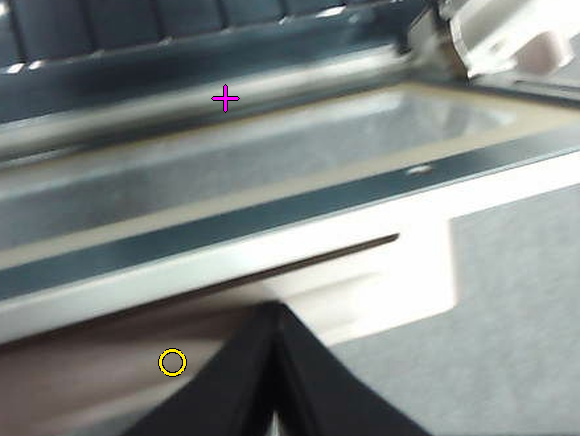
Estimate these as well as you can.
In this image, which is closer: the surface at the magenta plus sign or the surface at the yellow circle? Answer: The surface at the yellow circle.
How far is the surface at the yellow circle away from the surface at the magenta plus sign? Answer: 0.130 m.
